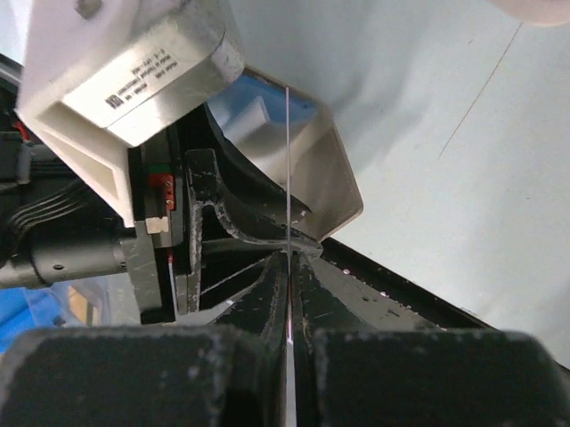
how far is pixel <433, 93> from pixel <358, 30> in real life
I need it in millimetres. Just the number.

53

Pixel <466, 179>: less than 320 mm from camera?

Yes

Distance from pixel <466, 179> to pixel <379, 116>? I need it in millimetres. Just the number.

61

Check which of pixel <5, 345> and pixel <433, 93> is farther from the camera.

pixel <5, 345>

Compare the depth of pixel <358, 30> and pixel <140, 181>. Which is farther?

pixel <358, 30>

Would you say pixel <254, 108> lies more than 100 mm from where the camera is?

Yes

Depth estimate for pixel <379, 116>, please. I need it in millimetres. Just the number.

222

